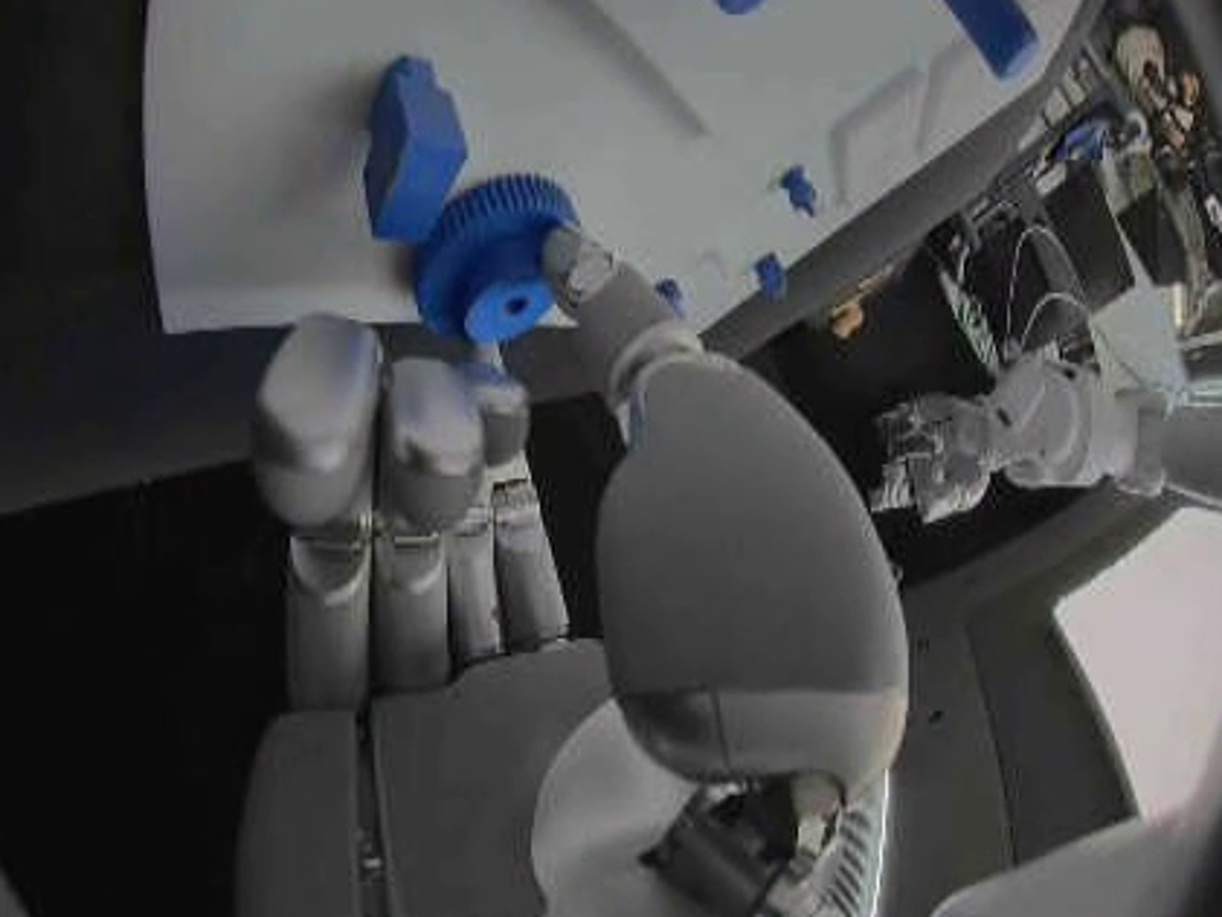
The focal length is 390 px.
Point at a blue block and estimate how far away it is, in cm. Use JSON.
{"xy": [419, 146], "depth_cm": 5.7}
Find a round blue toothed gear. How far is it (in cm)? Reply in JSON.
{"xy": [480, 277], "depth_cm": 11.0}
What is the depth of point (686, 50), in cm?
7.5
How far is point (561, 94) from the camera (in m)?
0.088
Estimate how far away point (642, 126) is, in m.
0.108
